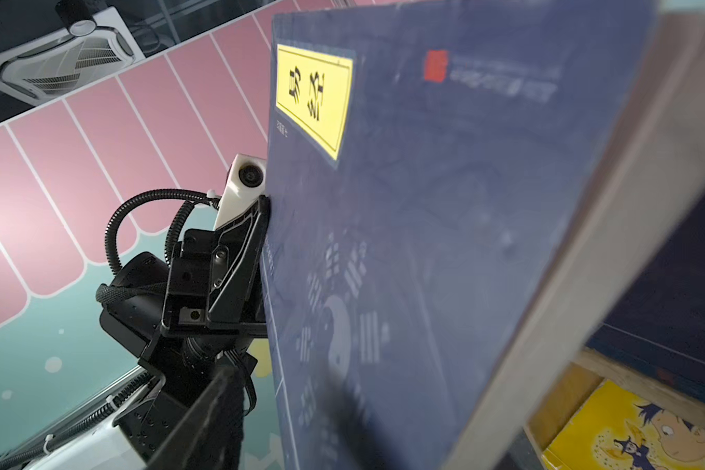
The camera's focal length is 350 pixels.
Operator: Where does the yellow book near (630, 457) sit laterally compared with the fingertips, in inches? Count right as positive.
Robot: +9.2
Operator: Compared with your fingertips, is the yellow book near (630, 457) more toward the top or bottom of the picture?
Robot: bottom
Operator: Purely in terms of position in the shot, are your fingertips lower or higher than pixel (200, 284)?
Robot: lower
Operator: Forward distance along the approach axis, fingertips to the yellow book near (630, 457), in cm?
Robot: 9.0
